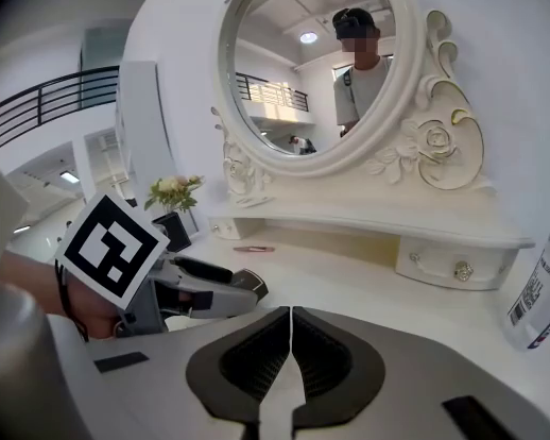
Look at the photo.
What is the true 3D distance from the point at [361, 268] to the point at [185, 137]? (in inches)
37.2 in

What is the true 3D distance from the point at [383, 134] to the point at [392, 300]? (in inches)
10.2 in

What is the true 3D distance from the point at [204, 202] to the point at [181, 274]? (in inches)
29.4 in

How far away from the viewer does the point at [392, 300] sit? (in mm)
160 mm

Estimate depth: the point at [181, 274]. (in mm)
138 mm

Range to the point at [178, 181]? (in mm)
540 mm

